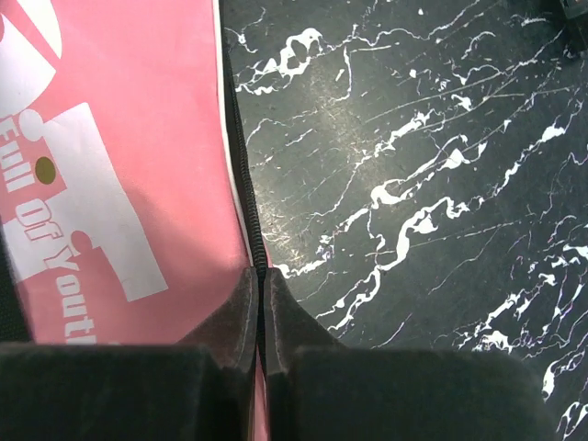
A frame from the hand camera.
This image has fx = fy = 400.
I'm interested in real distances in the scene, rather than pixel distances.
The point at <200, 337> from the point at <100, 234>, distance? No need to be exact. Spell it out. twelve centimetres
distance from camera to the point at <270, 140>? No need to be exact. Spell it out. twenty-nine centimetres
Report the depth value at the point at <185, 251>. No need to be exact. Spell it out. seventeen centimetres
